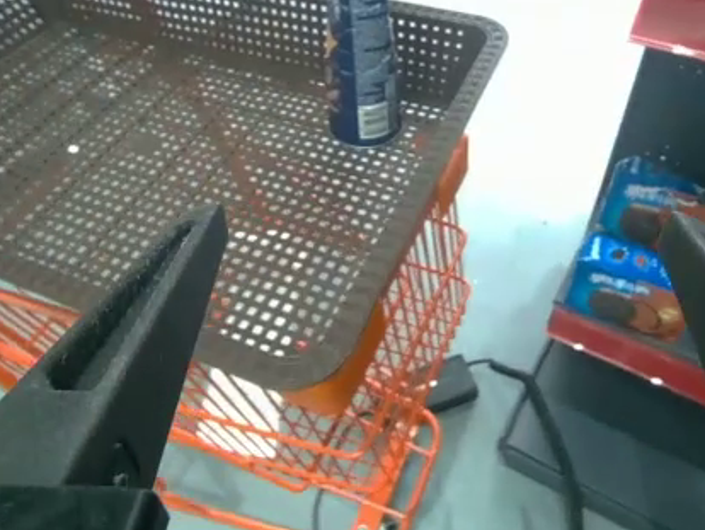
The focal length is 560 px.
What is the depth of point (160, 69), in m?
0.580
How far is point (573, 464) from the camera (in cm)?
92.2
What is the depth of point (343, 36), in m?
0.411
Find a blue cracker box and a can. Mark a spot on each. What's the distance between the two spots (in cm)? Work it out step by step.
Blue cracker box: at (620, 288), depth: about 68.1 cm
Can: at (361, 58), depth: about 42.6 cm
Offset across the image: about 35.4 cm
Depth offset = 68.1 - 42.6 = 25.5 cm
Total distance = sqrt(offset across the image^2 + depth offset^2) = sqrt(35.4^2 + 25.5^2) = 43.6 cm
